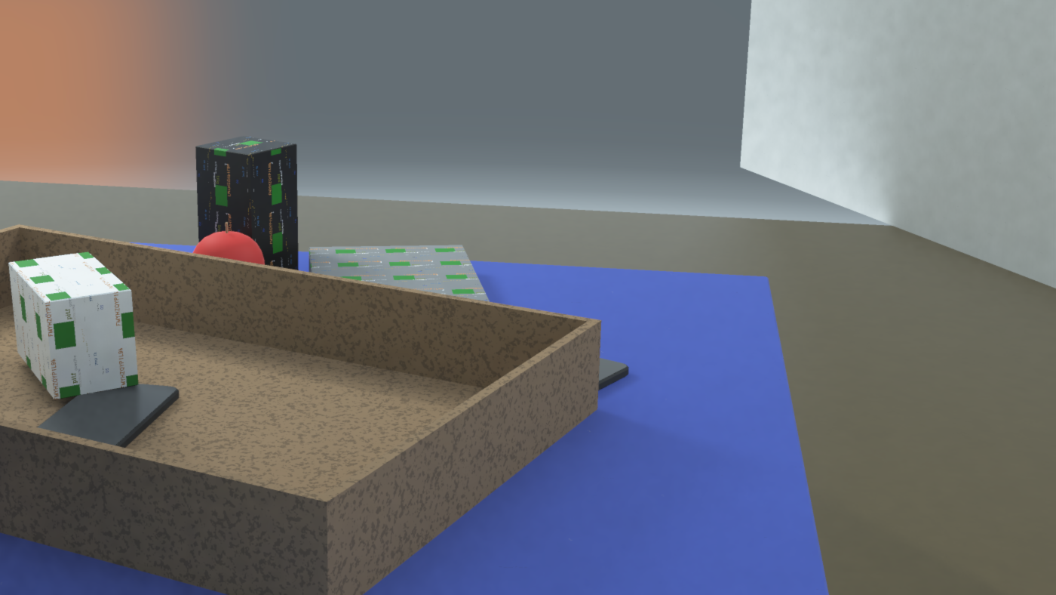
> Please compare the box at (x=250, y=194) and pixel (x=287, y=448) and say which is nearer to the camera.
Pixel (x=287, y=448).
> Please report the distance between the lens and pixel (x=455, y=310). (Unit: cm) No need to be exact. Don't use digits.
One hundred twenty-five centimetres.
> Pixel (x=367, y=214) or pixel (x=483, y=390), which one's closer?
Pixel (x=483, y=390).
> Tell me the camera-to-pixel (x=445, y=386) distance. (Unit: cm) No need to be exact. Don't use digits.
One hundred twenty-six centimetres.
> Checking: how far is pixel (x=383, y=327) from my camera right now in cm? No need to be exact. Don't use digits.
One hundred twenty-nine centimetres.
